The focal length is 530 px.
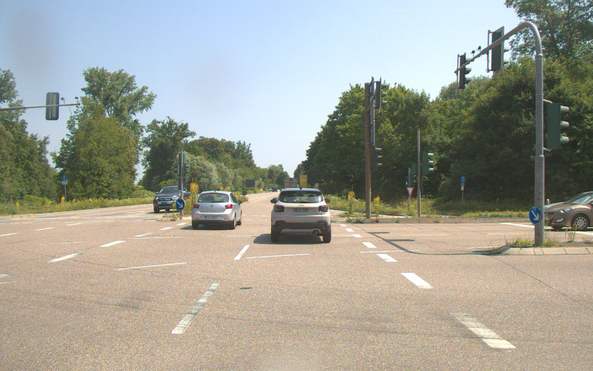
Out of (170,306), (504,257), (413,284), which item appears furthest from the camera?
(504,257)

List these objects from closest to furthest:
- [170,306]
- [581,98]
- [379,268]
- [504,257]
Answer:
[170,306]
[379,268]
[504,257]
[581,98]

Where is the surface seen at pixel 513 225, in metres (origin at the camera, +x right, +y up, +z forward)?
(9.38, -1.65, 22.68)

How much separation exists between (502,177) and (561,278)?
33.7 m

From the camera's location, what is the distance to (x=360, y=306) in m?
7.03

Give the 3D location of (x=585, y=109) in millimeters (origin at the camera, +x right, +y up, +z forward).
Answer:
(21090, 5245, 38147)

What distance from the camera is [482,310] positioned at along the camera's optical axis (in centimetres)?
668

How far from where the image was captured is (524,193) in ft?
130

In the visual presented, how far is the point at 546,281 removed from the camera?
854cm

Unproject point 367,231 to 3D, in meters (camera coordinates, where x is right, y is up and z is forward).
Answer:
(2.72, -1.66, 20.02)

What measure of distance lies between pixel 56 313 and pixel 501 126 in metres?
39.6

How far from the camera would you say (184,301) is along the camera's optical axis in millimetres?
7166

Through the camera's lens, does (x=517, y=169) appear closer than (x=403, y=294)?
No

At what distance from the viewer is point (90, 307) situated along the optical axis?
22.6ft

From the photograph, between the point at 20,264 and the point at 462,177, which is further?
the point at 462,177

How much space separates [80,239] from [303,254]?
8110 mm

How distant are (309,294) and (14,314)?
3791 mm

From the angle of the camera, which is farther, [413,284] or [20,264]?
[20,264]

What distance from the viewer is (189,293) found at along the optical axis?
778 cm

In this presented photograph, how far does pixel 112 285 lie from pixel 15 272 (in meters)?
2.68

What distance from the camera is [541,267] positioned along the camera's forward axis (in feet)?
32.7

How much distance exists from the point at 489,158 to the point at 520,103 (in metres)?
4.88

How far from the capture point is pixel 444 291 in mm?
7871
